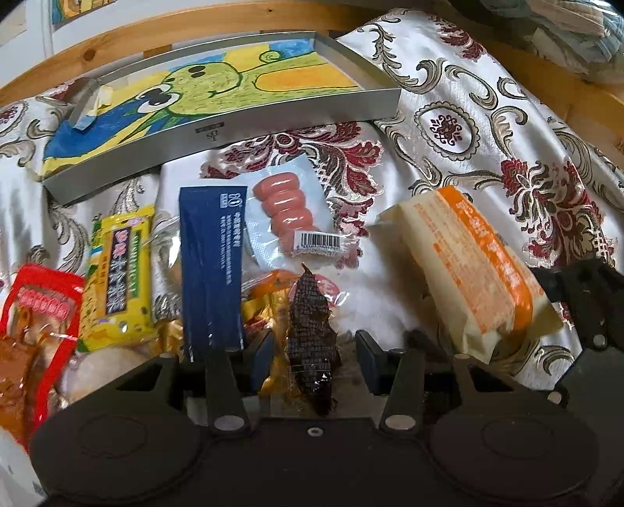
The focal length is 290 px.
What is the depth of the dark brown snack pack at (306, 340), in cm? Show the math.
Real span ≈ 2.5 cm
Edge pixels: (287, 343), (336, 336)
Apparent span = √((336 - 287)² + (343 - 336)²) = 49 px
Depth = focal length · real span / apparent span = 290 · 2.5 / 49 = 14.8 cm
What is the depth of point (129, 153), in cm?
19.1
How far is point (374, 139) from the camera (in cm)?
25.5
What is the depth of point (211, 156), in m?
0.22
